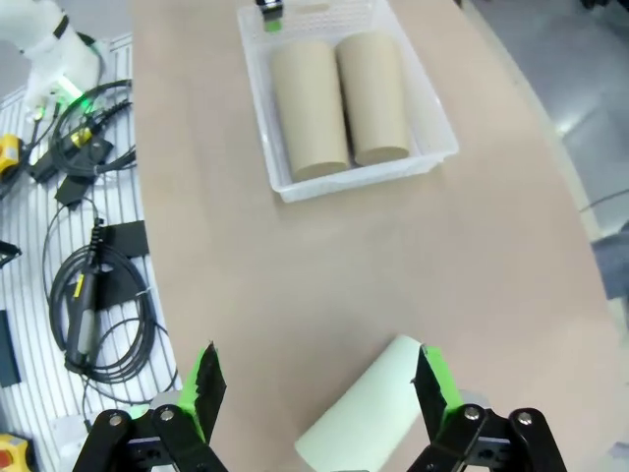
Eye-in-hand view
Input: Work out how far the basket @ (432, 129) is from the camera's viewpoint.
Output: Roughly 405 mm
Input: Estimate how far the spot at (437, 84) lies from the basket @ (432, 129) in the physical scene.
Output: Roughly 125 mm
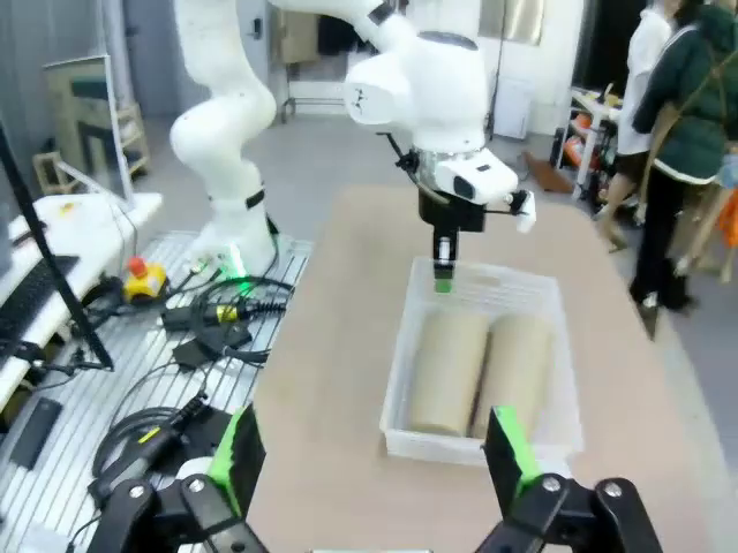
Input: Work out how far the cups @ (450, 371) is from the camera's viewpoint.
Output: Roughly 442 mm
Input: Estimate how far the spot at (453, 409) lies from the cups @ (450, 371) in the physical scene.
Output: Roughly 44 mm
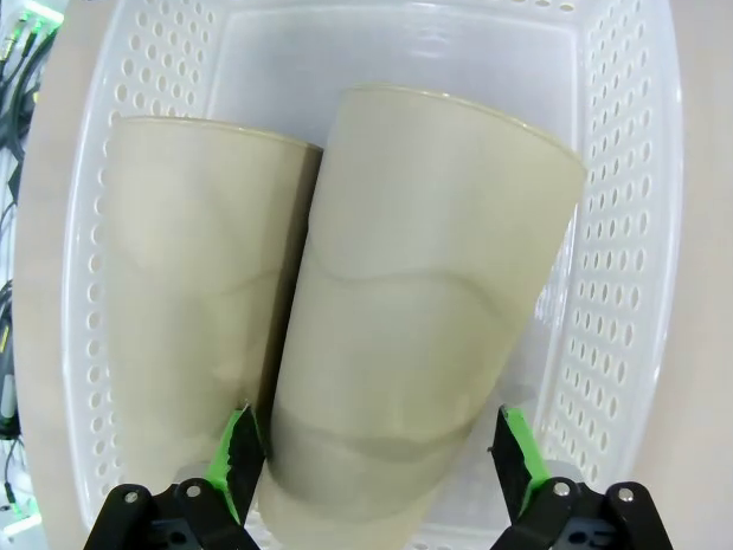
Input: Work out how far the basket @ (621, 228) is from the camera's viewpoint.
Output: Roughly 130 mm
Input: Estimate how far the beige cup @ (431, 289) lies from the basket @ (621, 228) in the physical scene.
Output: Roughly 80 mm
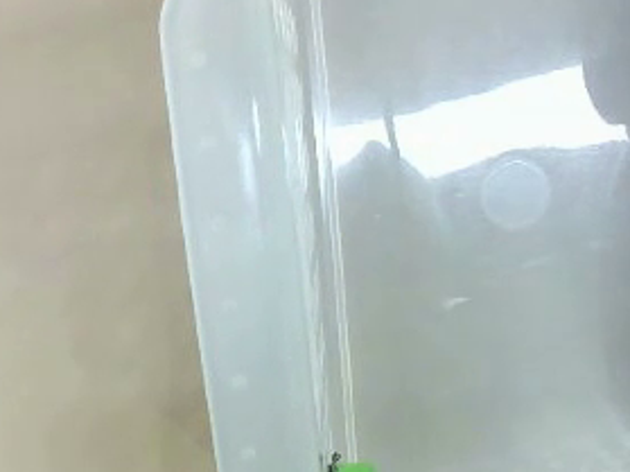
Input: Work out how far the spot at (484, 249) is from the camera's viewpoint.
Output: Roughly 180 mm
Input: Estimate how far the spot at (188, 12) lies from the spot at (484, 249) in the physical scene.
Output: Roughly 107 mm
